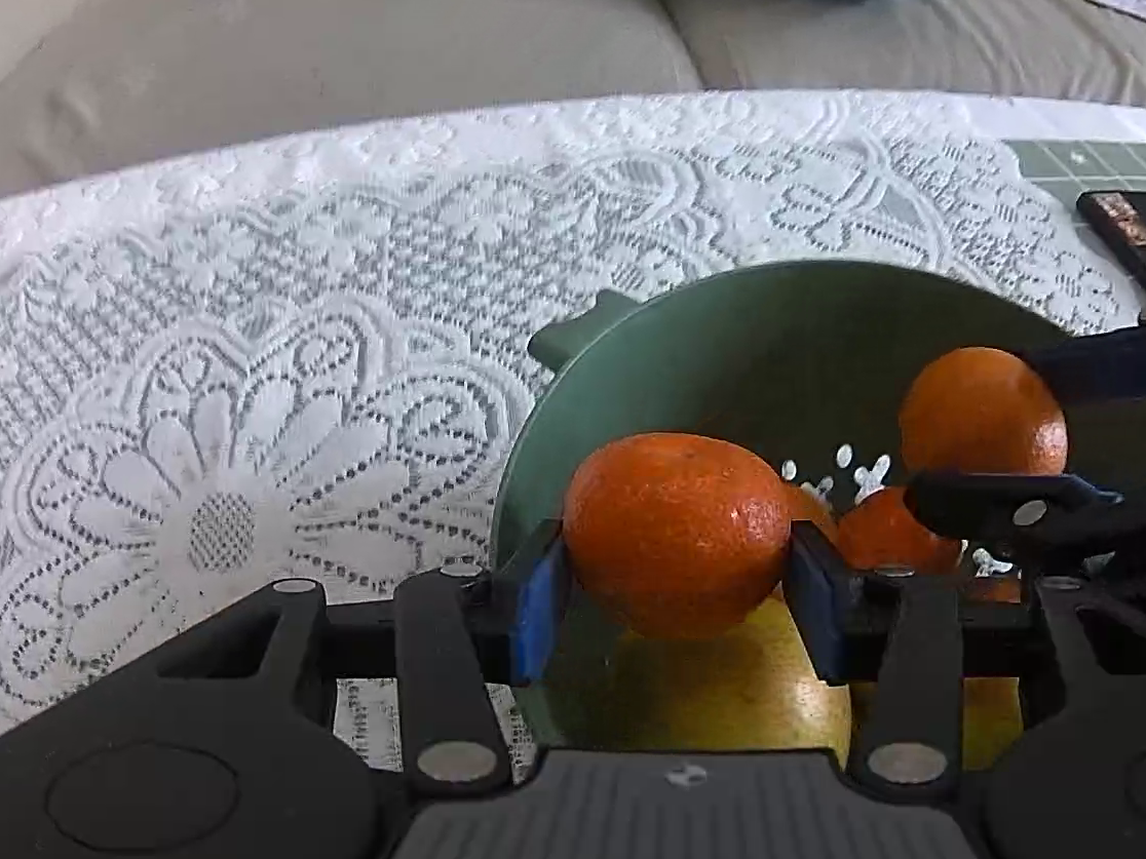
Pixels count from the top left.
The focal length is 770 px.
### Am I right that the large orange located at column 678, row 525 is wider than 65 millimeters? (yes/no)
no

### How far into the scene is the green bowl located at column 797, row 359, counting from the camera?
24.3 centimeters

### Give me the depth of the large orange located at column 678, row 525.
13.2 centimeters

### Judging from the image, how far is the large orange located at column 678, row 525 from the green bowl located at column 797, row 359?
12.0 centimeters

